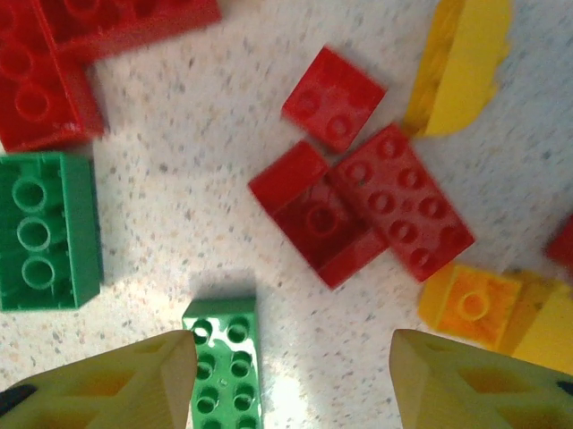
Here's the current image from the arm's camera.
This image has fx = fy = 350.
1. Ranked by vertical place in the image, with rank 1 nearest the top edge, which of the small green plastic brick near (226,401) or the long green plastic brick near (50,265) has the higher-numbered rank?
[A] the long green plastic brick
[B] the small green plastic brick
[B]
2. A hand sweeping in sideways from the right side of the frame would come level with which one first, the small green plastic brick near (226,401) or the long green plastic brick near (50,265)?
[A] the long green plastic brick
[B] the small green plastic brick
[B]
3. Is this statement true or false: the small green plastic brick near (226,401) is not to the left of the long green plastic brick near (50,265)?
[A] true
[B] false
[A]
